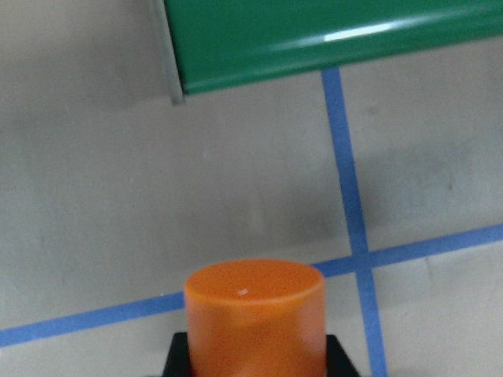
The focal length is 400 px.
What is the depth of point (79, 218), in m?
0.223
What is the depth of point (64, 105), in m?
0.215
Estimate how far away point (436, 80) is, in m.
0.221
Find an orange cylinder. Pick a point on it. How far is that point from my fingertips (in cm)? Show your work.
Where the fingertips would meet: pixel (258, 353), depth ≈ 16.0 cm
Orange cylinder: pixel (257, 311), depth ≈ 11.9 cm
Ahead = object depth - fingertip depth = 11.9 - 16.0 = -4.1 cm
Right of the fingertips ≈ -0.4 cm
Down from the fingertips ≈ -2.8 cm
Total distance = sqrt(ahead^2 + right^2 + down^2) = sqrt((-4.1)^2 + (-0.4)^2 + (-2.8)^2) = 5.0 cm
